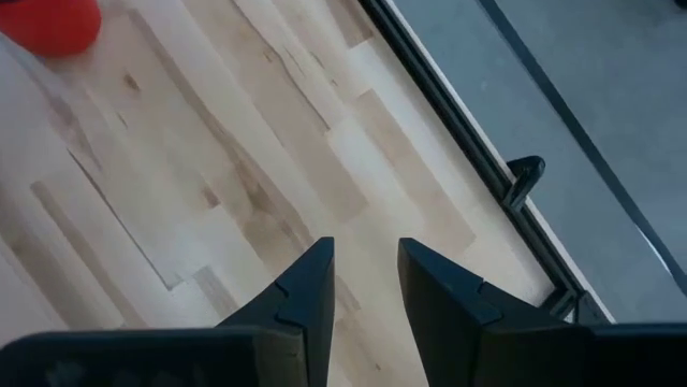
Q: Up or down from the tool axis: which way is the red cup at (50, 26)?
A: Up.
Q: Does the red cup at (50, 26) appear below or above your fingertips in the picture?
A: Above.
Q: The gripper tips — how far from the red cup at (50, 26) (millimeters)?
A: 360 mm.
